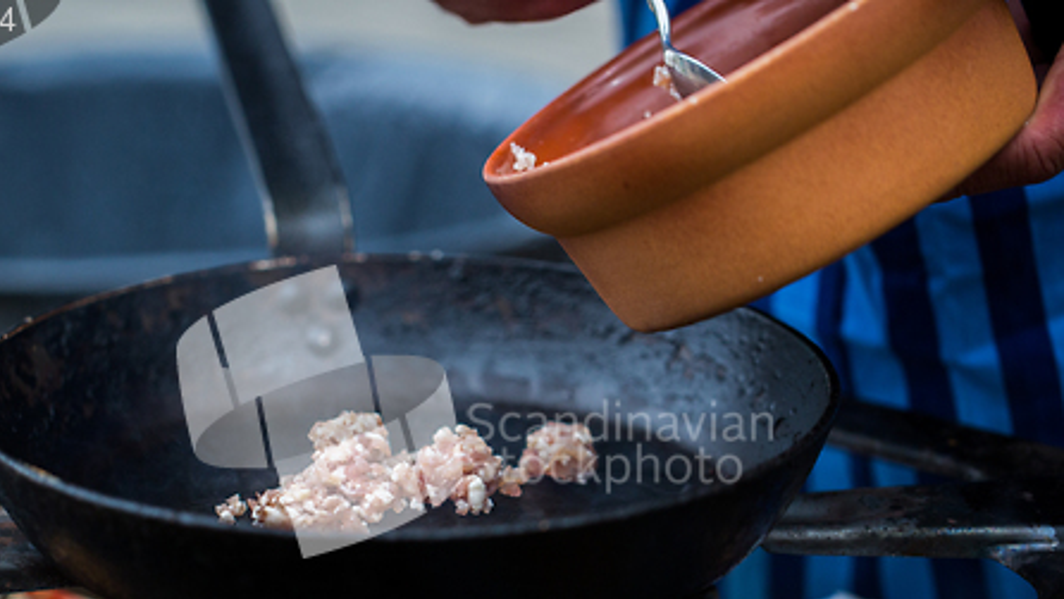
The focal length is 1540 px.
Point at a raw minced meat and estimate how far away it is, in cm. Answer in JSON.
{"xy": [406, 478], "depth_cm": 49.9}
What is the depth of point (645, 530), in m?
0.390
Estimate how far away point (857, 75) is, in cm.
39.5
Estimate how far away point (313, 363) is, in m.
0.625
